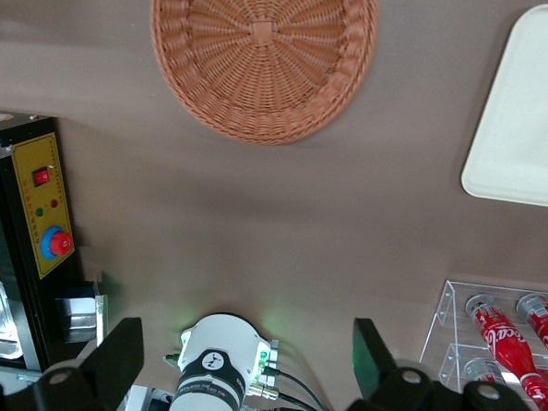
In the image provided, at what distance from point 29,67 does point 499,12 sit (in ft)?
2.28

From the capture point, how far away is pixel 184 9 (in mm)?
498

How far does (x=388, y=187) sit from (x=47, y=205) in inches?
22.17

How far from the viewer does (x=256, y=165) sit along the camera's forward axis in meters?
0.59

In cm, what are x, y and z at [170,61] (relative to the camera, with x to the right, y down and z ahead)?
(-14.5, -20.1, 50.2)

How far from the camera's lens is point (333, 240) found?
2.071 ft

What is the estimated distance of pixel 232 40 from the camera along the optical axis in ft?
1.69

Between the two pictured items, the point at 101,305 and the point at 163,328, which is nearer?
the point at 101,305

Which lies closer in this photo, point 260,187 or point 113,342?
point 113,342

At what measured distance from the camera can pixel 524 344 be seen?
52.3cm

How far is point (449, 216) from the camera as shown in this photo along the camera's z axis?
1.930ft

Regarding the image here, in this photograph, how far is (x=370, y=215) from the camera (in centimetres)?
60.4

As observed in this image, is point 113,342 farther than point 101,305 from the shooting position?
No

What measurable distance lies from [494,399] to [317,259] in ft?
1.84

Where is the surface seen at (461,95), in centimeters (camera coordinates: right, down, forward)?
(27.2, -15.9, 51.3)

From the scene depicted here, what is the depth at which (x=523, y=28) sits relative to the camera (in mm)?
470

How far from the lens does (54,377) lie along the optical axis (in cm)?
10.5

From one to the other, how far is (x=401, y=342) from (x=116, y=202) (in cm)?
61.0

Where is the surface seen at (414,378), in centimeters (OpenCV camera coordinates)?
(4.1, 5.0, 10.1)

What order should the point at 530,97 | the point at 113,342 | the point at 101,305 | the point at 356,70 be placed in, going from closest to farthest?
the point at 113,342 → the point at 356,70 → the point at 530,97 → the point at 101,305

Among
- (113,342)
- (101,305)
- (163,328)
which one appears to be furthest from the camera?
(163,328)

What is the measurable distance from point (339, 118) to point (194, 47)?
0.785ft

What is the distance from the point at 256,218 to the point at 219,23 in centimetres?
31.0
